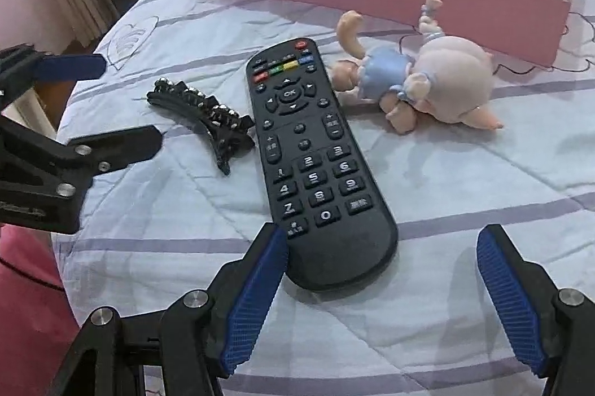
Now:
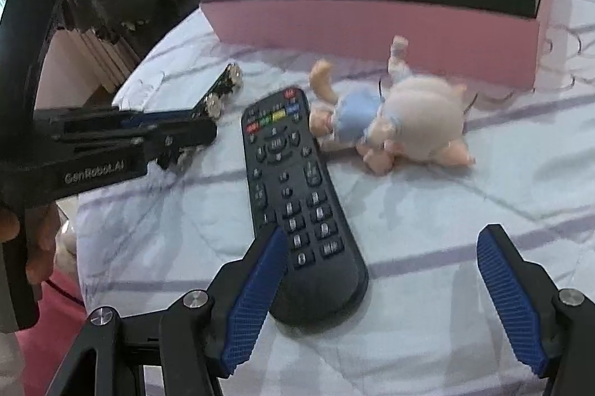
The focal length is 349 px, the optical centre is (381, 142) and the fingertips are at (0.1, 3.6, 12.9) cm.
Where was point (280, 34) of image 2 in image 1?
out of view
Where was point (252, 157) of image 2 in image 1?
[261, 107]
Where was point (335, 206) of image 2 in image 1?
[360, 161]
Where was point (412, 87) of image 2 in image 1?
[447, 46]
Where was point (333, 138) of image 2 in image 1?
[356, 92]
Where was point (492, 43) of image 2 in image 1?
[520, 16]
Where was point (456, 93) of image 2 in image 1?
[487, 58]
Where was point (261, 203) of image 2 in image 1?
[274, 155]
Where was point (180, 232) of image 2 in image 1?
[175, 185]
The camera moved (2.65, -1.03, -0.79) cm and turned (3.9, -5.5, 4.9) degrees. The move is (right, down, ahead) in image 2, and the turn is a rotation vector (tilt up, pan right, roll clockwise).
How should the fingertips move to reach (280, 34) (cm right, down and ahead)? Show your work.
Same point in image 1: out of view, so can't triangulate
Depth ~ 25.1 cm
Right of the camera ~ -7.7 cm
Down from the camera ~ -8.3 cm
From the fingertips = (right, down, depth) - fingertips = (-7.7, -8.3, 25.1) - (0.1, 3.6, 12.9) = (-7.8, -11.9, 12.2) cm
Between the fingers? no
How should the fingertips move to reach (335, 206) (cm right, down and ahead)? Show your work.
Same point in image 1: (360, 161)
Lens distortion: small
Without the rotation = (360, 161) rotated by (-3.9, 5.5, -4.9) degrees = (396, 185)
Disparity in x = 396 - 335 = 61 px
Pixels from centre = 396 - 381 = 15 px
Depth = (focal length * move right - pixels from centre * move ahead) / disparity = (349 * 2.65 - 15 * (-0.79)) / 61 = (924.85 - (-11.85)) / 61 = 936.7 / 61 = 15.4 cm
Right of the camera = (x - centre x) * depth / focal length = (335 - 381) * 15.4 / 349 = -2.0 cm
Down from the camera = (y - centre y) * depth / focal length = (206 - 142) * 15.4 / 349 = 2.8 cm
From the fingertips = (right, down, depth) - fingertips = (-2.0, 2.8, 15.4) - (0.1, 3.6, 12.9) = (-2.1, -0.8, 2.5) cm
Between the fingers? no
